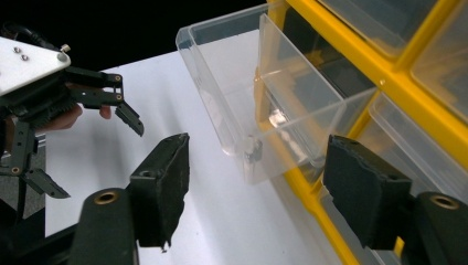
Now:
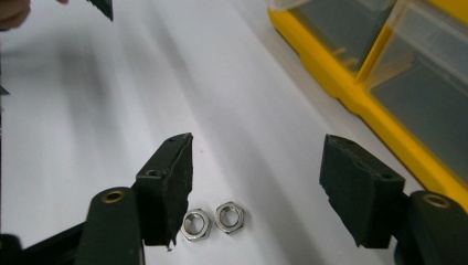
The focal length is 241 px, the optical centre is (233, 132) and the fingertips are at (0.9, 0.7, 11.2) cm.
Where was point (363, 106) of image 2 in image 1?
[315, 211]
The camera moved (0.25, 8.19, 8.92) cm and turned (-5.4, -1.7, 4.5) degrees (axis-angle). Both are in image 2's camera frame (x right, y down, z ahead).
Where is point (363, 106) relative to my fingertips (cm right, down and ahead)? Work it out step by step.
Same point in image 1: (315, 211)
Lens distortion: small
With the camera's turn undone = (315, 211) rotated by (5.4, 1.7, -4.5) degrees = (326, 180)
Disparity in y = 180 − 106 = 74 px
Pixels from centre = 180 − 132 = 48 px
Depth = (focal length × move down − pixels from centre × move ahead) ÷ disparity = (241 × 8.19 − 48 × 8.92) ÷ 74 = (1973.79 − 428.16) ÷ 74 = 1545.63 ÷ 74 = 20.9 cm
Right of the camera = (x − centre x) × depth ÷ focal length = (363 − 233) × 20.9 ÷ 241 = 11.3 cm
Down from the camera = (y − centre y) × depth ÷ focal length = (106 − 132) × 20.9 ÷ 241 = -2.3 cm
Offset = (right, down, depth) − fingertips = (11.3, -2.3, 20.9) − (0.9, 0.7, 11.2) = (10.4, -3.0, 9.7) cm
Between the fingers? no
